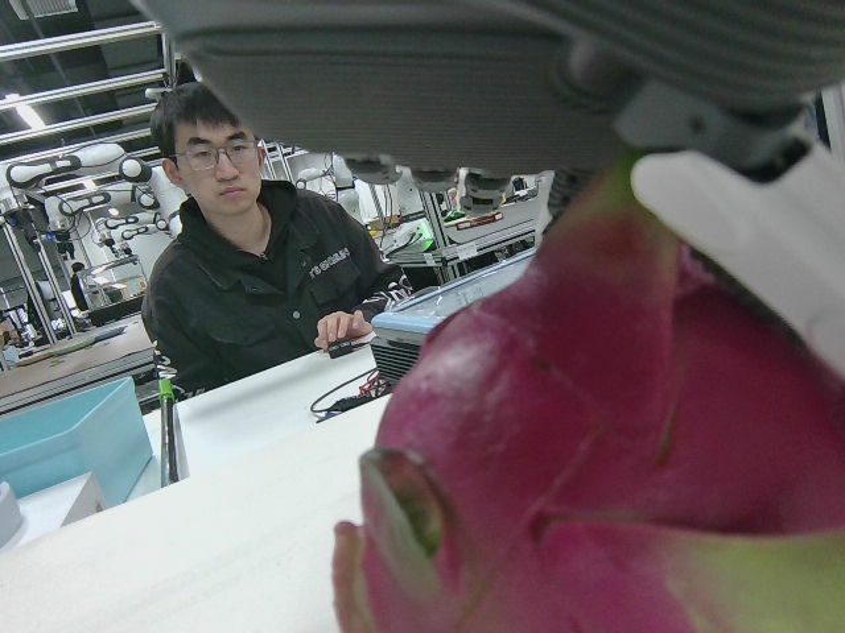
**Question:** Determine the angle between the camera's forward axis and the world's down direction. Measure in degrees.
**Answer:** 81 deg

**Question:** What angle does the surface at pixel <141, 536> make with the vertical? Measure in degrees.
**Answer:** 90 deg

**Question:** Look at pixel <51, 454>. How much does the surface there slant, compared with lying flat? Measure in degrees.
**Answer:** 86 deg

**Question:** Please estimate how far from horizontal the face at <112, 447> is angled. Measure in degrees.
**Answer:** 87 deg

